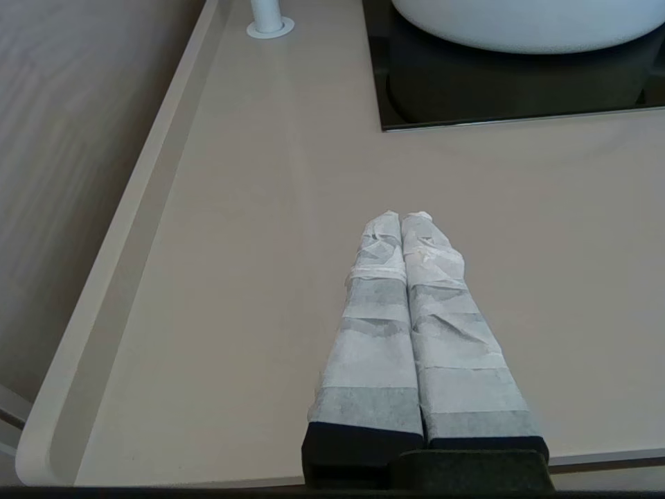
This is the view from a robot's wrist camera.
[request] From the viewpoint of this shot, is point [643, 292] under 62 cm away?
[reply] yep
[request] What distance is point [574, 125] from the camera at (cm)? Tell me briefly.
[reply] Roughly 36.5 cm from the viewpoint.
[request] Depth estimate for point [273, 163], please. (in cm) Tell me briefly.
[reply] That's 38.0 cm.
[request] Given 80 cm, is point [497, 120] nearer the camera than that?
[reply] yep
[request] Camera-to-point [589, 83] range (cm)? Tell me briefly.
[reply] It's 39.5 cm away.
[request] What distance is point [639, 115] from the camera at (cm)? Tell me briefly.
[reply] It's about 36.3 cm away.
